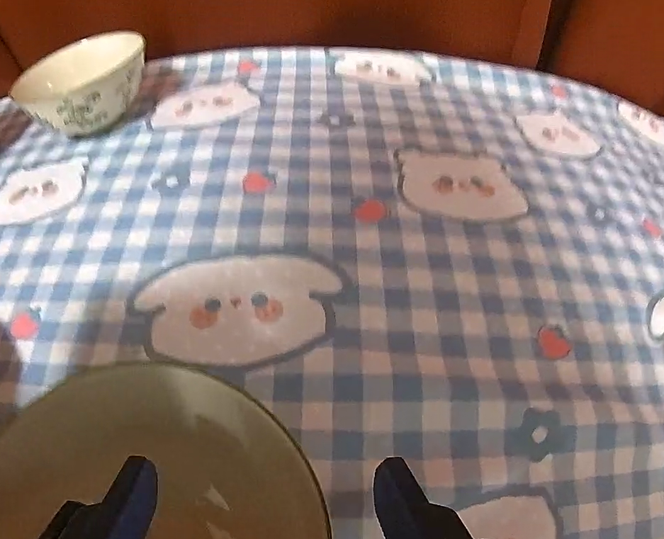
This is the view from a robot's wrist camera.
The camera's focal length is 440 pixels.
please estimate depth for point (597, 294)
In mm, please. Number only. 259
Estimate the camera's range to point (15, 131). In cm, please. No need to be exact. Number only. 36
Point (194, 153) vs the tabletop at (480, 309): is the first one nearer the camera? no
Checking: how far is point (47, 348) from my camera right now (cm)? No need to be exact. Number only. 21
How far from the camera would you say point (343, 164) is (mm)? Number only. 313
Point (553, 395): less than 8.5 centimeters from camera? no
